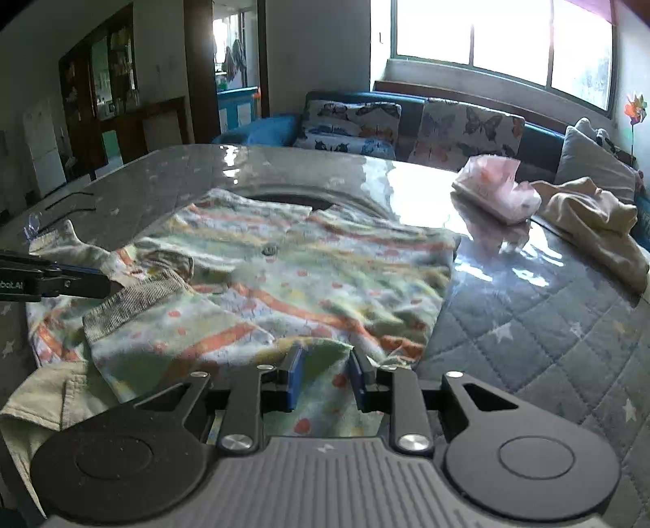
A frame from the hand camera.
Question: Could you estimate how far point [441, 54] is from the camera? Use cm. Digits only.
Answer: 189

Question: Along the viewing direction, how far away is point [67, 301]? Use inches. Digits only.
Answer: 9

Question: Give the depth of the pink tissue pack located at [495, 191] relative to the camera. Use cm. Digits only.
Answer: 35

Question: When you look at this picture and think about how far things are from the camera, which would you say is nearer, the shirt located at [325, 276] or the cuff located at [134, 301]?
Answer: cuff

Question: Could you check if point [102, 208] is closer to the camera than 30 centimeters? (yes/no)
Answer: No

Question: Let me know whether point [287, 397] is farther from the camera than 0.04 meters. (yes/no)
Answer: Yes

